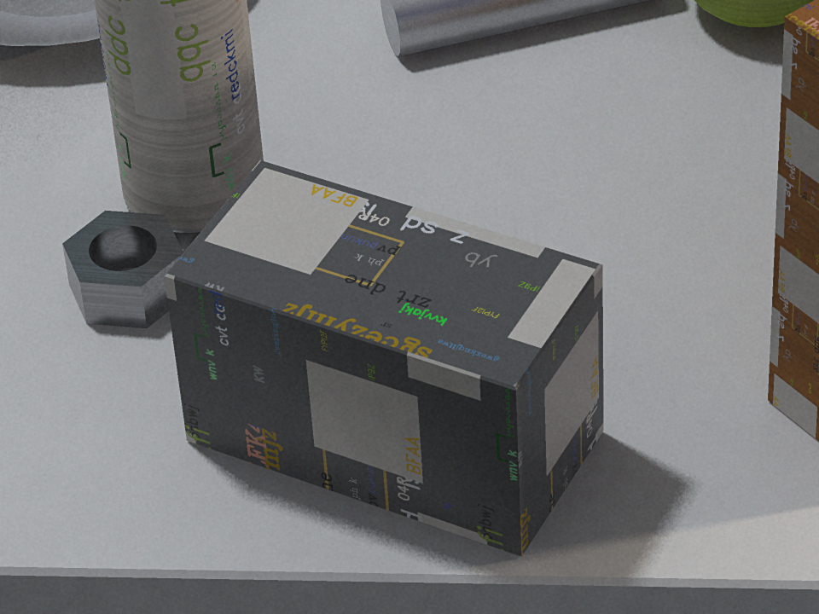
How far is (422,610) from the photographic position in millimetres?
1015

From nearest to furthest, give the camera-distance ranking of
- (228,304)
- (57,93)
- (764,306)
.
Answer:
(228,304) < (764,306) < (57,93)

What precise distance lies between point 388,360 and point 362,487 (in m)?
0.07

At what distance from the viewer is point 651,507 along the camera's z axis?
3.354ft

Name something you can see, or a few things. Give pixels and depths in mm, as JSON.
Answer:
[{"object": "box", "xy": [390, 354], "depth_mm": 974}]

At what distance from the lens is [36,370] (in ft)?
3.56

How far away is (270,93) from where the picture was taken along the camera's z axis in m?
1.19

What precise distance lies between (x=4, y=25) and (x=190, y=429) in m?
0.24

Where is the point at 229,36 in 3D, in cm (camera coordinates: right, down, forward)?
(-6.3, -9.5, 107.9)

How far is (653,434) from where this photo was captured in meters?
1.05

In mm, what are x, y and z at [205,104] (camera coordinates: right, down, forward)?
(-72, -71, 1090)

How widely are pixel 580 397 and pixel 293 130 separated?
8.31 inches

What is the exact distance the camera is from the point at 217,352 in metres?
1.01

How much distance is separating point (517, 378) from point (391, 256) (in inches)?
2.78

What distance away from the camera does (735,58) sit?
119.4cm

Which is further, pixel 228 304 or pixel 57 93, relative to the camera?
pixel 57 93

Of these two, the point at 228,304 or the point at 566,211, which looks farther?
the point at 566,211

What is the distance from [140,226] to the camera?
1.11m
